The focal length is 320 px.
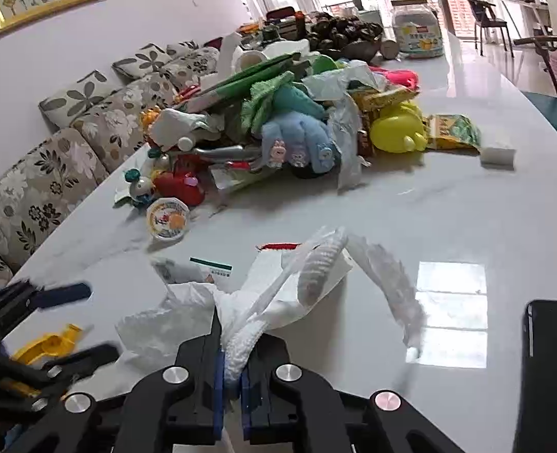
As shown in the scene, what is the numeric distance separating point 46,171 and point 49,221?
0.841 feet

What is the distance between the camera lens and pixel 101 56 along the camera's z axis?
1696mm

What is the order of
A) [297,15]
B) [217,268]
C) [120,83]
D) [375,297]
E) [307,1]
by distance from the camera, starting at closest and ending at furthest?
[375,297] < [217,268] < [297,15] < [120,83] < [307,1]

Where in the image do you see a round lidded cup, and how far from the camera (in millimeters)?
[167, 222], 322 millimeters

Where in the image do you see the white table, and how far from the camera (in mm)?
[486, 209], 219 mm

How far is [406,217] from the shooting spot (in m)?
0.245

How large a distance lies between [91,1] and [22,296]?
243.8 cm

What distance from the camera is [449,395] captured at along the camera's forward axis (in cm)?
13.1

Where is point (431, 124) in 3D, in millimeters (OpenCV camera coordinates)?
(178, -116, 320)

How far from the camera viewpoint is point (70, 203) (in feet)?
4.364

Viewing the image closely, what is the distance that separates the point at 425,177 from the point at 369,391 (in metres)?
0.205

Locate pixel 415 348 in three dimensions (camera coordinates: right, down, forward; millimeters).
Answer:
(81, 68, 160)

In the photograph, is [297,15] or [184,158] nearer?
[184,158]

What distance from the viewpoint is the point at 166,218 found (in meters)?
0.322

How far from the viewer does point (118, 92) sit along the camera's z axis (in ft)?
5.538

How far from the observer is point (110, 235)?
0.383m

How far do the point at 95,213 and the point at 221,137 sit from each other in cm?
27.2

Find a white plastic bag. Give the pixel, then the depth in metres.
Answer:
[281,291], 0.114 metres

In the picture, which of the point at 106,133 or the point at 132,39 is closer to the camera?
the point at 106,133

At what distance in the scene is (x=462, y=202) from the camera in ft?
0.770

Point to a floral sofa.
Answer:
(51,168)
